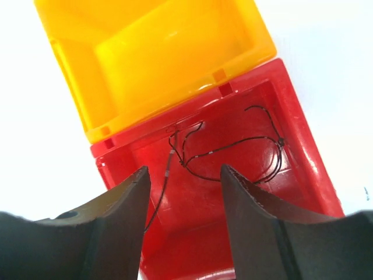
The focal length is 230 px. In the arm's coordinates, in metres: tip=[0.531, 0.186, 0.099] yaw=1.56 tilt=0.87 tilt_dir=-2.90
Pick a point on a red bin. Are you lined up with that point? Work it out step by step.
Red bin: pixel (303, 151)
Going straight down, the gripper lands at: (208, 157)
Offset right in the picture ≈ 0.072 m
Offset up in the picture ≈ 0.014 m
Picture right, in the arm's axes = (cos(yaw), sin(yaw)) = (cos(1.56), sin(1.56)) = (0.011, 1.000)
Picture up, in the arm's axes = (-sin(yaw), cos(yaw)) = (-1.000, 0.011)
Move = offset right × picture right + offset up × picture up = 0.072 × (0.011, 1.000) + 0.014 × (-1.000, 0.011) = (-0.013, 0.072) m
New position = tip + move = (0.531, 0.186) + (-0.013, 0.072) = (0.518, 0.258) m
Distance to move = √((-0.013)² + 0.072²) = 0.073 m
Lined up (within 0.02 m)? 0.073 ≥ 0.02, so no
